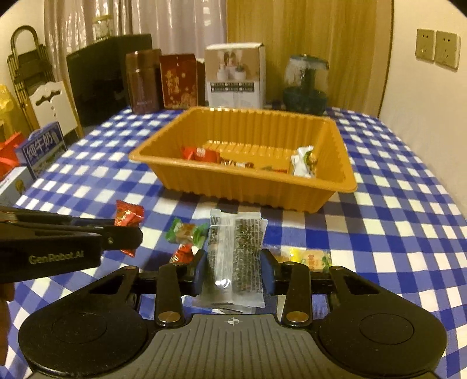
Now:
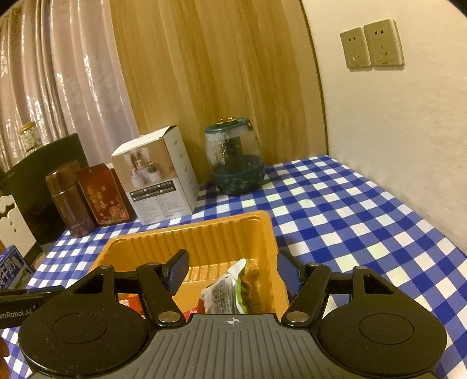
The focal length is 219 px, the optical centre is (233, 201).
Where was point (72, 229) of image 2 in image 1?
[136, 106]
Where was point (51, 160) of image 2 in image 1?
[122, 49]
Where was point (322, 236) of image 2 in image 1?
[365, 160]
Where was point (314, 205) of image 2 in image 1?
[362, 141]
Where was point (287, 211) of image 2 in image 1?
hidden
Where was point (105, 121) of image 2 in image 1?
[173, 32]
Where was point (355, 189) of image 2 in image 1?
[395, 146]
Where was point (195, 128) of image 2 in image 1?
[277, 53]
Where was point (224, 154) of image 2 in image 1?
[301, 78]
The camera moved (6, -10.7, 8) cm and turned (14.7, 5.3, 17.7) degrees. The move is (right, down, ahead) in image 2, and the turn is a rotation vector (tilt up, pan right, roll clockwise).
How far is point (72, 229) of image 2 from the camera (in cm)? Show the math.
In image 1: (136, 106)
Lens distortion: too large to triangulate
Estimated depth ≈ 47.4 cm
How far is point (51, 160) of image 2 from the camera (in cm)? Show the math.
In image 1: (122, 49)
Lens distortion: too large to triangulate
Estimated depth ≈ 59.2 cm
